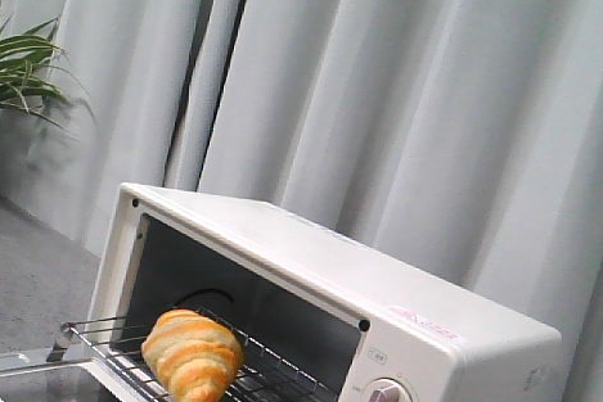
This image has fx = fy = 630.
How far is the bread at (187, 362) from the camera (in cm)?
53.2
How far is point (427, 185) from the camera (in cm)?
68.3
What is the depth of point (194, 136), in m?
0.911
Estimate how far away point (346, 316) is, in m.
0.437
